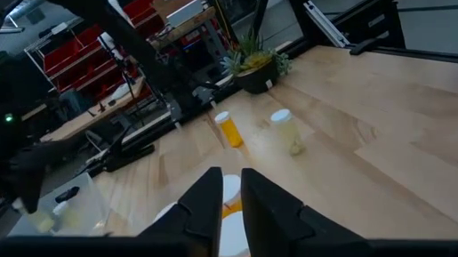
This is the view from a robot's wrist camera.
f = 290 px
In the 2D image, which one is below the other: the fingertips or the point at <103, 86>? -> the fingertips
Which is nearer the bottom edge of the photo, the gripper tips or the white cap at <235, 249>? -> the white cap at <235, 249>
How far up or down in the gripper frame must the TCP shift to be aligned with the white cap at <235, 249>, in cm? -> down by 10.0 centimetres
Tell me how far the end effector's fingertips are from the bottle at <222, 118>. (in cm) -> about 37.9 centimetres
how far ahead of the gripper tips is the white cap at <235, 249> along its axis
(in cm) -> about 7.7 centimetres
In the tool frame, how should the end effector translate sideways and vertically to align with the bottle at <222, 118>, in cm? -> right by 0.9 centimetres, down by 8.6 centimetres
